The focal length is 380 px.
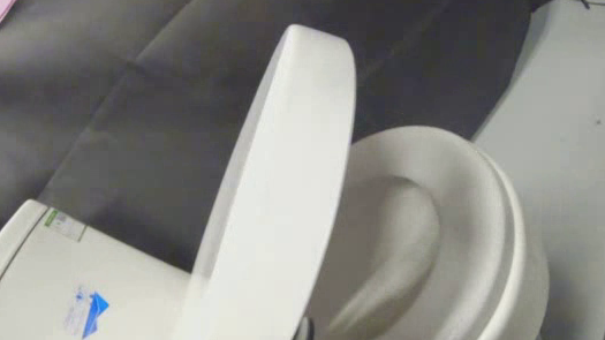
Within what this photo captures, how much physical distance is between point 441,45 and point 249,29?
38.3 cm

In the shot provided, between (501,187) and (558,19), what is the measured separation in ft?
3.282

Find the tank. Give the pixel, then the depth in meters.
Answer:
(55, 318), 0.348 meters

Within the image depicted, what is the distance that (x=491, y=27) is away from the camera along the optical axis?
0.723 metres

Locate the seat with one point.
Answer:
(471, 261)

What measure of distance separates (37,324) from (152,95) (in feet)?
1.536

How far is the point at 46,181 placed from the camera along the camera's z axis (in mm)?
625

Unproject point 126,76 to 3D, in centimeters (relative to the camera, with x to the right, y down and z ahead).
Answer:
(-30.5, -20.2, 60.3)

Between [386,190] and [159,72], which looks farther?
[159,72]

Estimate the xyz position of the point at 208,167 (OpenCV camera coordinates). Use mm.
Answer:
(-177, -8, 699)

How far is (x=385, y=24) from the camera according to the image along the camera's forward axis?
66.7 cm

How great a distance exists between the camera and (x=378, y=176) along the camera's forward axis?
339 millimetres

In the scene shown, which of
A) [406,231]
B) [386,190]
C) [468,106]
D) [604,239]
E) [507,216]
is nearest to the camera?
[507,216]

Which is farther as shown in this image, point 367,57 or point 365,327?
point 367,57

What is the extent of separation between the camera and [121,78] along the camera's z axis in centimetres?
60.3

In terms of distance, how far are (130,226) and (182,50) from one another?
40.5cm

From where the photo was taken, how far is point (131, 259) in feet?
1.659

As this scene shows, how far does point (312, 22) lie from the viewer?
2.095ft

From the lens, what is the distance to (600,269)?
43.8 cm
